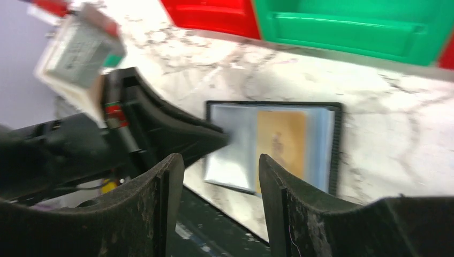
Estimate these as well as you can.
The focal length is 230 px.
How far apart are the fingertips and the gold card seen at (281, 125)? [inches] about 3.9 in
